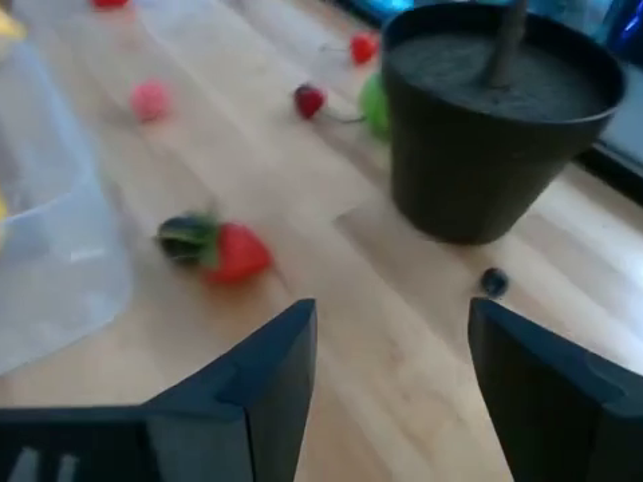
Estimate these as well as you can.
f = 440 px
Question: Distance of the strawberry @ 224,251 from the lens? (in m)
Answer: 0.213 m

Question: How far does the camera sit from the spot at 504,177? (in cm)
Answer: 19.9 cm

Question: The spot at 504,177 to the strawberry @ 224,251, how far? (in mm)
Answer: 138 mm

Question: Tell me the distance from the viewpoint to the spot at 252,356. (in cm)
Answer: 7.5 cm

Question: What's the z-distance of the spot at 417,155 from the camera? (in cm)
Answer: 21.4 cm

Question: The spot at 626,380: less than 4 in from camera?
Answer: Yes

